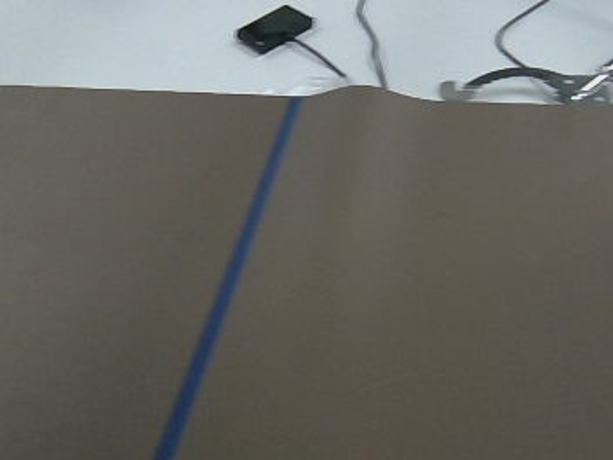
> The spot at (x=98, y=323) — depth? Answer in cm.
48.5 cm.
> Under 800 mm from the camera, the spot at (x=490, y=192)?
Yes.
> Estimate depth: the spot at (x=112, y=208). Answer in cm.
55.4 cm.
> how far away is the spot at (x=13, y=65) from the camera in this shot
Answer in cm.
76.3 cm.
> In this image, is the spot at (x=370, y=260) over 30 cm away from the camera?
Yes.
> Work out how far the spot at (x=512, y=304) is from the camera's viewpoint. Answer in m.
0.454 m.
